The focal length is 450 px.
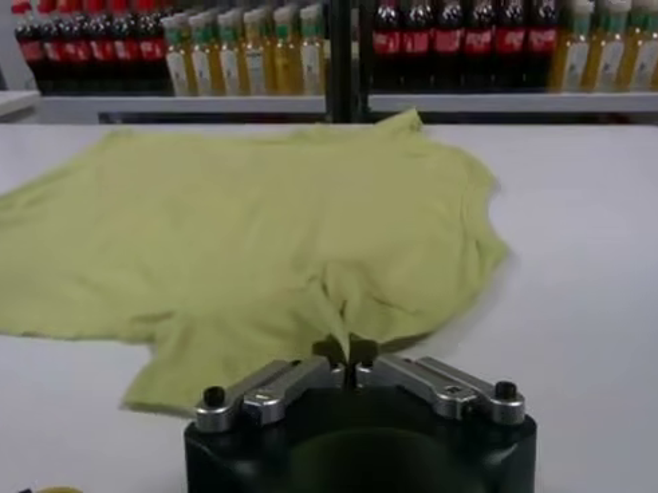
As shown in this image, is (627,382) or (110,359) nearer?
(627,382)

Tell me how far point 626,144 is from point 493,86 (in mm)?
606

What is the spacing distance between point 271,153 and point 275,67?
689mm

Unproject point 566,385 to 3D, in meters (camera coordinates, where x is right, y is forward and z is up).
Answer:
(0.129, 0.237, -0.075)

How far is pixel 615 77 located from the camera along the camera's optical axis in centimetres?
103.1

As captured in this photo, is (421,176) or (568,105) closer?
(421,176)

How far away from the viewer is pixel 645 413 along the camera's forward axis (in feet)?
0.72

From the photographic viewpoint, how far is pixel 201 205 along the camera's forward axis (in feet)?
1.47

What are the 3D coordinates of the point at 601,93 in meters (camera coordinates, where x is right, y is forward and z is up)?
(0.648, 1.045, 0.365)

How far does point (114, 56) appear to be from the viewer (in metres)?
1.20

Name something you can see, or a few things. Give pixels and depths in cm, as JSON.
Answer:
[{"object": "shirt", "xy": [236, 228], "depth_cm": 40.3}]

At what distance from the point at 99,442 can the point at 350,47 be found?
3.179ft

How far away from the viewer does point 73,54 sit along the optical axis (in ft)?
3.99

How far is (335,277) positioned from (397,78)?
94.1cm

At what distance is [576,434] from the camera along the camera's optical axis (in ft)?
0.69

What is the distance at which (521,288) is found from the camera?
313 mm

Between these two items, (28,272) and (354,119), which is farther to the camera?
(354,119)

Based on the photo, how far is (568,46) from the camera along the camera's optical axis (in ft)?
3.32
